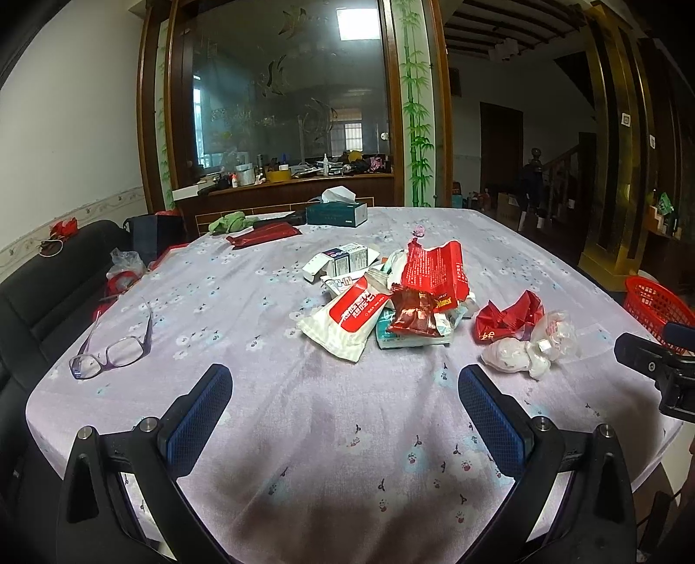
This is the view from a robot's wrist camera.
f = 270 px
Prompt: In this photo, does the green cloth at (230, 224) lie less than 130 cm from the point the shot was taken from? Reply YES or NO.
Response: YES

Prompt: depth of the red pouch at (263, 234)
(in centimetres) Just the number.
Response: 62

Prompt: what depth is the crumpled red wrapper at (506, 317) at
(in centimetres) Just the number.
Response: 24

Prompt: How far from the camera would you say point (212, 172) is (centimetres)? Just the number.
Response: 135

